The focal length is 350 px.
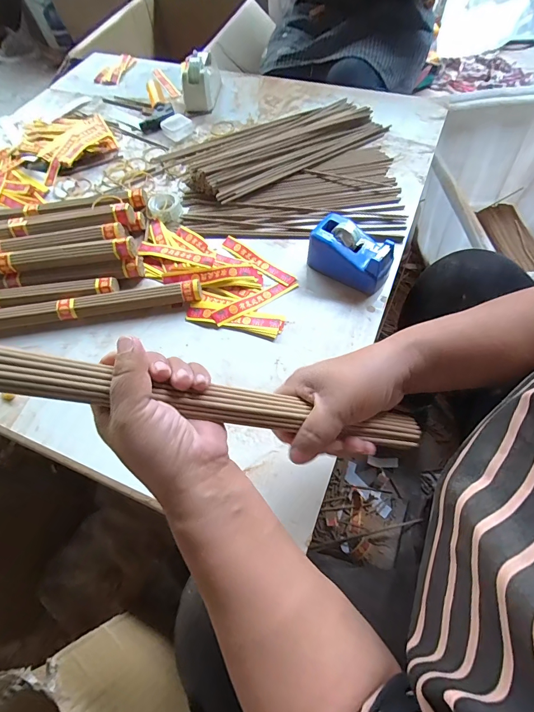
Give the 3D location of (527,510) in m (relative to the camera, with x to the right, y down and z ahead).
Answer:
(0.138, 0.082, 0.188)

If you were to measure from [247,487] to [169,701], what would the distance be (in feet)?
0.850

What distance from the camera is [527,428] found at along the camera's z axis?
0.214 meters

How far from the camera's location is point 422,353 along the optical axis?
26.4 cm

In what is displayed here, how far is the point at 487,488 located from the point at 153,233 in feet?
1.598

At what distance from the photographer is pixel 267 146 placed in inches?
22.17

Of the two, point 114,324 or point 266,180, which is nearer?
point 114,324

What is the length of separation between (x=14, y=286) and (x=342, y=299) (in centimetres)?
41.8

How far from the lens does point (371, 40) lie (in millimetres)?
700

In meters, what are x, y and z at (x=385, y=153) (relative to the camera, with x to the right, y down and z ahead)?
(0.190, -0.323, 0.566)

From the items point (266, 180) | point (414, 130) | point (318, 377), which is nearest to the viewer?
point (318, 377)

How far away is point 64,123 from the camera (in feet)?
2.197

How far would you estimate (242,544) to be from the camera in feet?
0.723

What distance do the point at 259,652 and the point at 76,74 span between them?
41.62 inches

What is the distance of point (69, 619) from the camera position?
57.2 centimetres

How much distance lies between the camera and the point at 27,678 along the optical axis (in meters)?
0.288

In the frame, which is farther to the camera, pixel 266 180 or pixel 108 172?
pixel 108 172

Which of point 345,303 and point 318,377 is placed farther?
point 345,303

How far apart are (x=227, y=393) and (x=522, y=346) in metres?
0.224

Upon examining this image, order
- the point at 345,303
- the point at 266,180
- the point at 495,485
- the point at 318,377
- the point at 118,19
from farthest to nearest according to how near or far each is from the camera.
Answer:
the point at 118,19 > the point at 266,180 > the point at 345,303 > the point at 318,377 > the point at 495,485

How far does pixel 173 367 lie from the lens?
241mm

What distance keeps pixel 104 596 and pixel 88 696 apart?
13.20 inches

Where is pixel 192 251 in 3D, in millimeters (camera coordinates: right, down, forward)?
(-99, -139, 474)
